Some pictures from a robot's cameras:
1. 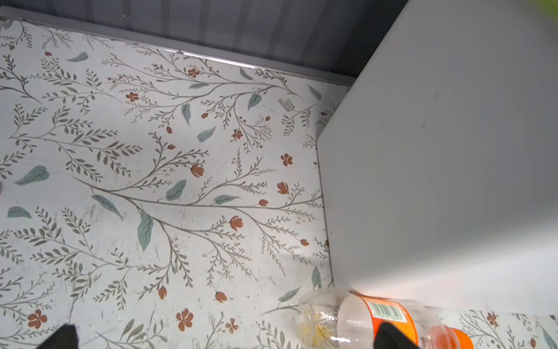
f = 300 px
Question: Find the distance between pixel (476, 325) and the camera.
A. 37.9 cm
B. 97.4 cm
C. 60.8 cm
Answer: A

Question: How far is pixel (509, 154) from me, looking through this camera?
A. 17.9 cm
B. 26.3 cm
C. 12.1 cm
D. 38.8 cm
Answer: A

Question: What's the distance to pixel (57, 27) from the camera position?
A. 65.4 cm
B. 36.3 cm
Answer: B

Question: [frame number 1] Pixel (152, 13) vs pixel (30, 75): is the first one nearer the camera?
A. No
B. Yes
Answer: A

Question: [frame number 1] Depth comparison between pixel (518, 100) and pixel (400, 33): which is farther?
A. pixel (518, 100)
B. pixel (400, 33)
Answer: B

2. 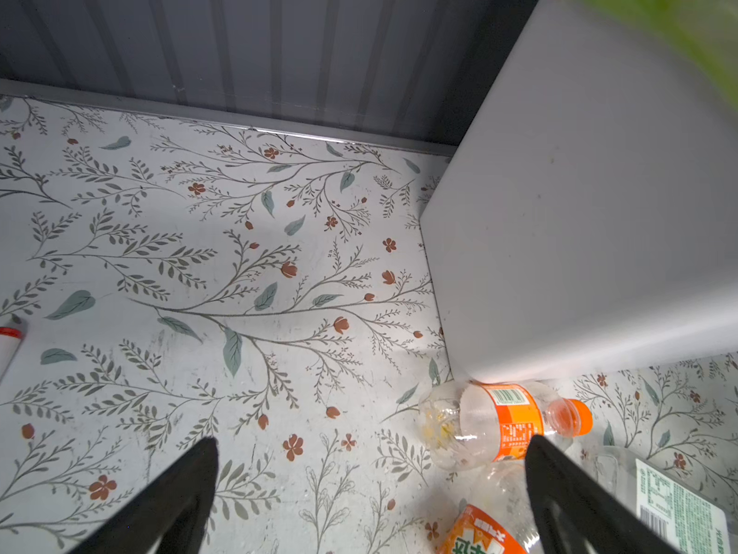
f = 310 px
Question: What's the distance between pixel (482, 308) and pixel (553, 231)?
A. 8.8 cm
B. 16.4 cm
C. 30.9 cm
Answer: A

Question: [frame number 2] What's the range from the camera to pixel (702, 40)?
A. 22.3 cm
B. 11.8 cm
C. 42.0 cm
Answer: B

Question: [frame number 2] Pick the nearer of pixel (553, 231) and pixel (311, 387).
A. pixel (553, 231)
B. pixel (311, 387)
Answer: A

